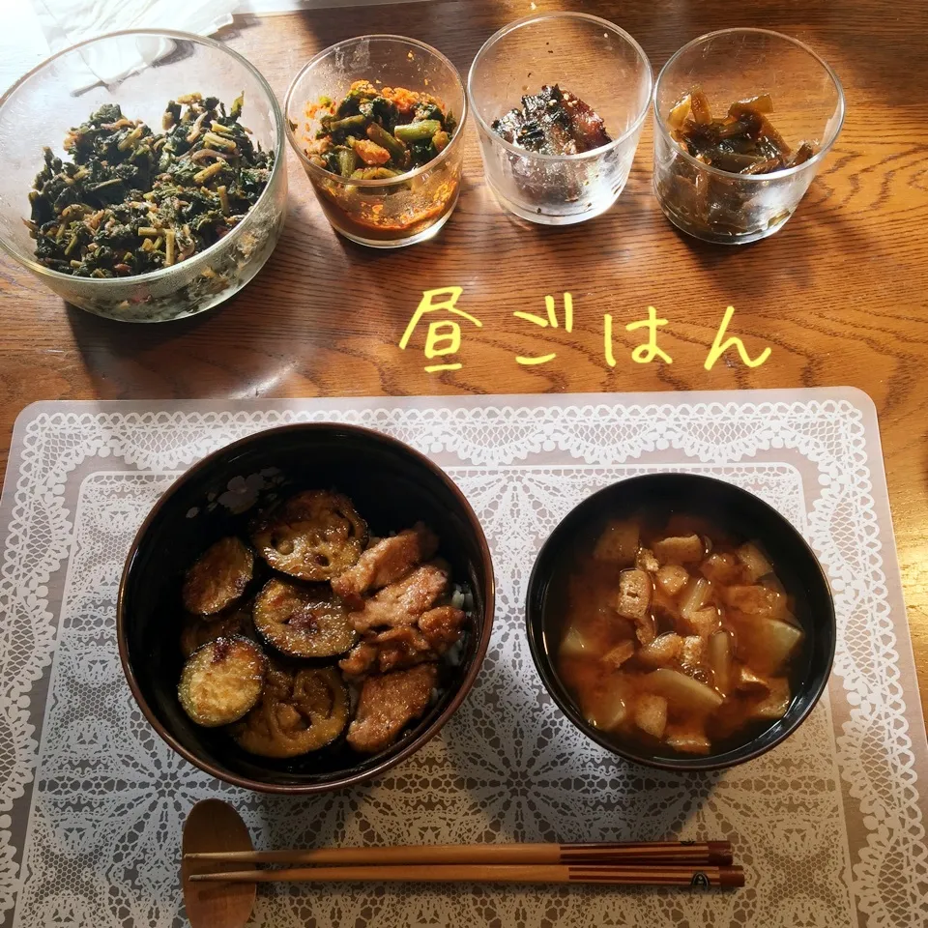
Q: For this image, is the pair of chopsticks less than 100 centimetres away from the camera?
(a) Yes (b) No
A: a
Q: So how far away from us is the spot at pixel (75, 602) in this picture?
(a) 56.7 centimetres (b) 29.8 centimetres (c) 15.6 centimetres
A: a
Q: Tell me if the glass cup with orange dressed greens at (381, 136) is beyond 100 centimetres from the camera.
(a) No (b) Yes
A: a
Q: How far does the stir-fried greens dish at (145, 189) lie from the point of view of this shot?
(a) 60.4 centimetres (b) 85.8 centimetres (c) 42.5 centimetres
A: a
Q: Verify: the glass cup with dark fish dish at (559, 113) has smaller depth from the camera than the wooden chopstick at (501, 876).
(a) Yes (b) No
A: b
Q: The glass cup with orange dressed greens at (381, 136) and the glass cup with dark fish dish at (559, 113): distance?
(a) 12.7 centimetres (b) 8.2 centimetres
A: b
